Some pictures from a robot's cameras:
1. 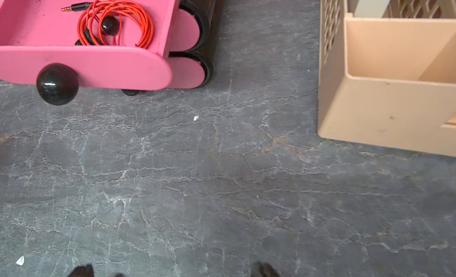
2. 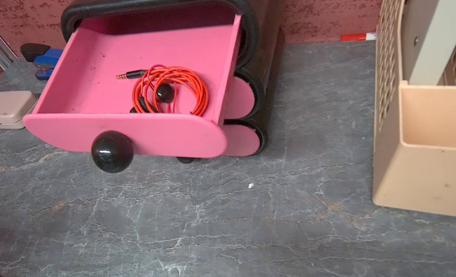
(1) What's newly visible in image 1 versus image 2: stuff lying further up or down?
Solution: Down
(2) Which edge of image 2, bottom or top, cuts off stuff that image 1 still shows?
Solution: Bottom
